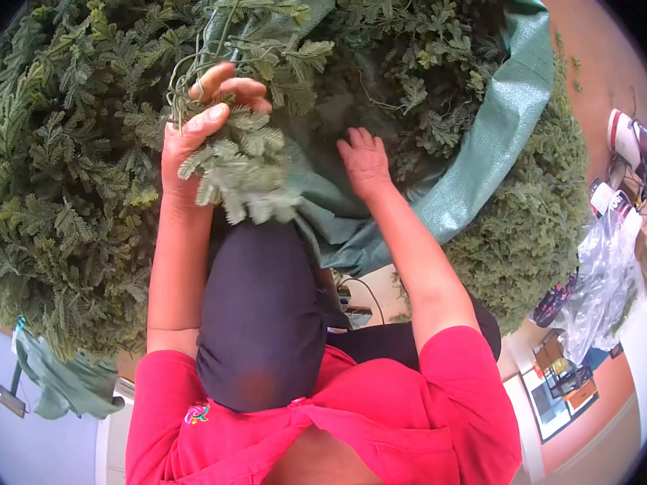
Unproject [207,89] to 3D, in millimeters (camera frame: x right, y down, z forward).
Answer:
(-89, -122, 153)

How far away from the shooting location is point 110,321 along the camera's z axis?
30.0 cm

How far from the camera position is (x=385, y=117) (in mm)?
473

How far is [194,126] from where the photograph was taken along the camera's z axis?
0.16 meters

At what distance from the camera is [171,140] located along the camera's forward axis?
16.9 cm

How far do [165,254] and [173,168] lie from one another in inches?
4.01

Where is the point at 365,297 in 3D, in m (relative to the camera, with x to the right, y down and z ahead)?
(0.164, 0.214, 0.942)

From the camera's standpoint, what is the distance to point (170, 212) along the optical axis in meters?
0.22

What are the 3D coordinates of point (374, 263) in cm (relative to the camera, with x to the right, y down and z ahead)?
(10.4, 4.1, 49.9)

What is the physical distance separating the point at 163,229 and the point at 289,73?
0.727ft

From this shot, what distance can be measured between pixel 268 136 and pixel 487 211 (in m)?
0.54

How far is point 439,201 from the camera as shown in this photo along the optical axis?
1.384 ft

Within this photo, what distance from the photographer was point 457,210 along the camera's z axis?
0.39 meters

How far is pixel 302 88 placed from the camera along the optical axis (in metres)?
0.24

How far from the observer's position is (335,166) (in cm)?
50.9

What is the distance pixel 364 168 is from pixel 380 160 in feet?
0.12
